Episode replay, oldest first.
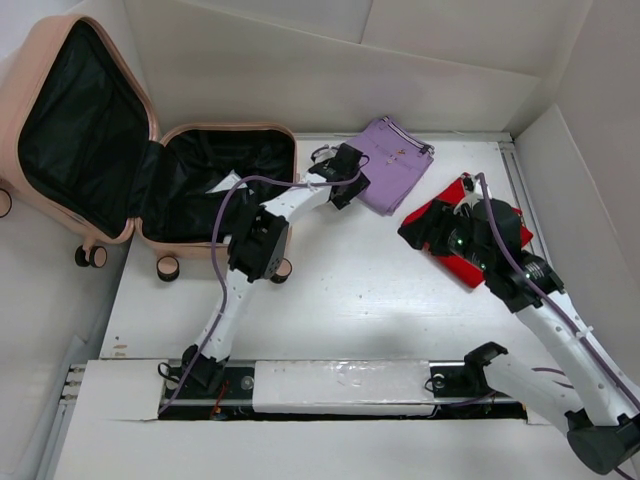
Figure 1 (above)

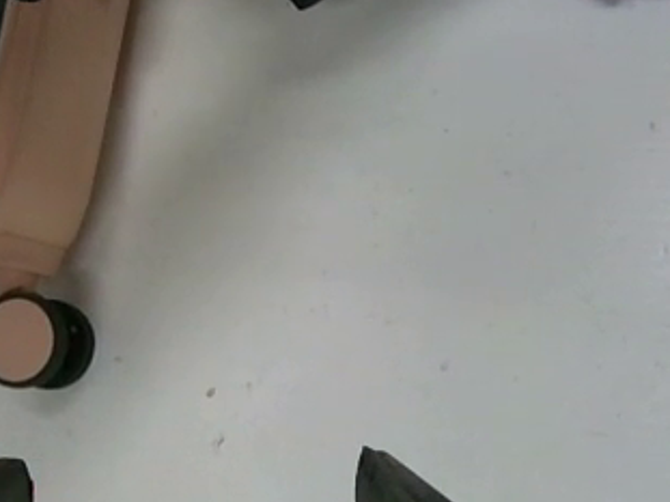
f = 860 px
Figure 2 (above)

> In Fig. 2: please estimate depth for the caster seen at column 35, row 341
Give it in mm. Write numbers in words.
four hundred fifty millimetres
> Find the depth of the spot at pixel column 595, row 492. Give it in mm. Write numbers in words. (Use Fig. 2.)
three hundred fifty-one millimetres
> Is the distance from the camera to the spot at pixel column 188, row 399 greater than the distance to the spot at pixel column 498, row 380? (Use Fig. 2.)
yes
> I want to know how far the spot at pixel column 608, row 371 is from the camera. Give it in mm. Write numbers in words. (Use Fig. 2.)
three hundred sixty-one millimetres
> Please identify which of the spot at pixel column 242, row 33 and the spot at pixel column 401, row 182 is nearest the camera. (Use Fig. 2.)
the spot at pixel column 401, row 182
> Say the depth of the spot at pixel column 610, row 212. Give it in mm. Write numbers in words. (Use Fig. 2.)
three hundred seventy-six millimetres
